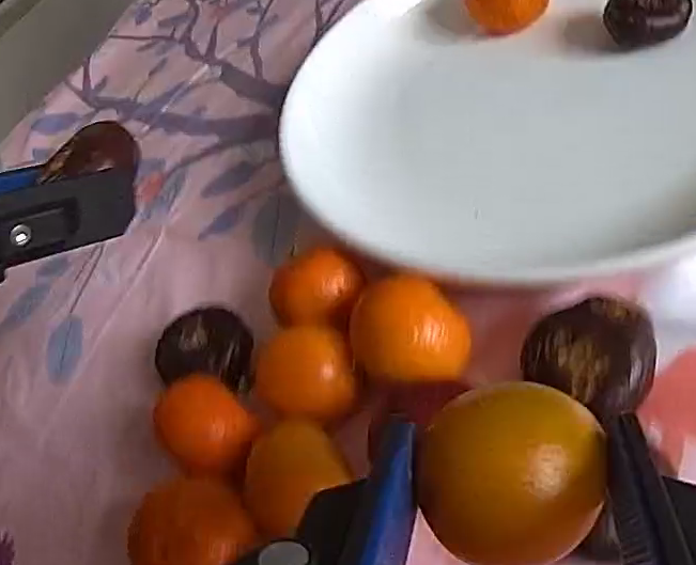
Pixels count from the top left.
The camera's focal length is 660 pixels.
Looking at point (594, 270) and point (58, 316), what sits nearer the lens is point (594, 270).
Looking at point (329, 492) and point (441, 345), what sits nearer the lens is point (329, 492).
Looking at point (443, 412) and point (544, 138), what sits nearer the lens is point (443, 412).
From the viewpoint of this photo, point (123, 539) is 9.1 inches away.
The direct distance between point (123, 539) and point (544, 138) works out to 9.3 inches.
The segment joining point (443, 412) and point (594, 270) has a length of 3.5 inches.
